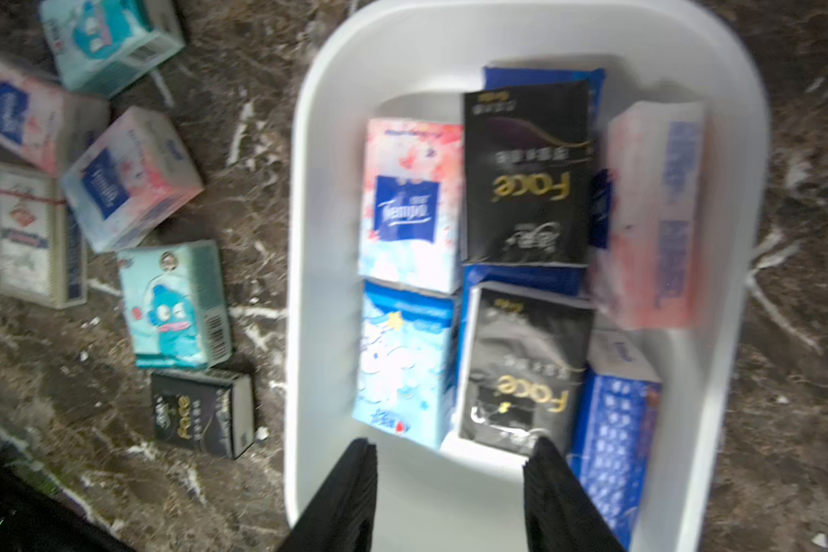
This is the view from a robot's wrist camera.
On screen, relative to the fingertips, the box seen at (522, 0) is higher.
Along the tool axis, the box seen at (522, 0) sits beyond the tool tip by 7.9 cm.
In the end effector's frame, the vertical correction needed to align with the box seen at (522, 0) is 10.0 cm up.
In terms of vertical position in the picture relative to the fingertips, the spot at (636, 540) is further down.
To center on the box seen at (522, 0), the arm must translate right.
